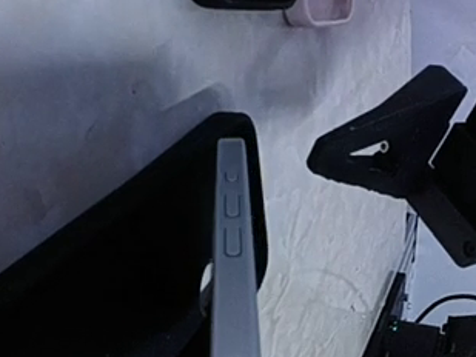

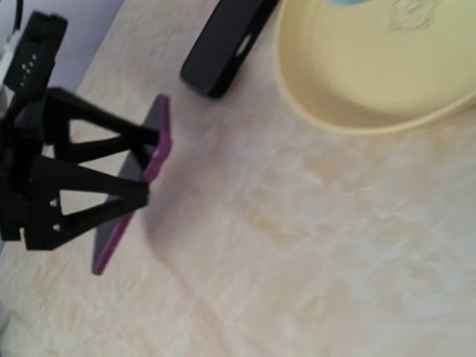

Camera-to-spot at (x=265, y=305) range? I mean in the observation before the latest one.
26.2 centimeters
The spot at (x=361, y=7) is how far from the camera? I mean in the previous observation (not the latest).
35.6 centimeters
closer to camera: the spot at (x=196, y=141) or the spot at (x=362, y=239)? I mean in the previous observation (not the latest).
the spot at (x=196, y=141)
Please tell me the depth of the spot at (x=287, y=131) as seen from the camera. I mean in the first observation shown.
25.8 centimeters
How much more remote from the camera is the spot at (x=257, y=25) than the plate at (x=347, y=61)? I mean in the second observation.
8.9 centimeters
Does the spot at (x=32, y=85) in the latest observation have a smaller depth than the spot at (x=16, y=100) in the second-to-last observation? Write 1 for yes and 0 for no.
0
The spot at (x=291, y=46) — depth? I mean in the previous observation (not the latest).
25.3 centimeters
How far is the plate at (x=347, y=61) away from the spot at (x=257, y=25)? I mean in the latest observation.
11.6 centimeters
